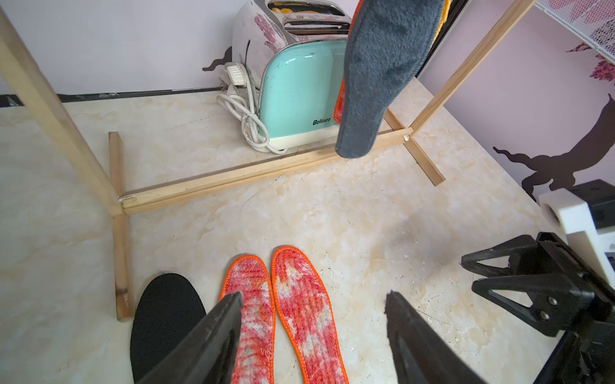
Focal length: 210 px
The left-right offset of the black insole at [169, 312] with respect to the end effector is 170 millimetres to the left.
The TCP, moving up or down in the tool frame to center on the black insole at [169, 312], needs to go 161 millimetres down.
Along the tool axis, the black insole at [169, 312] sits beyond the tool tip by 104 millimetres.
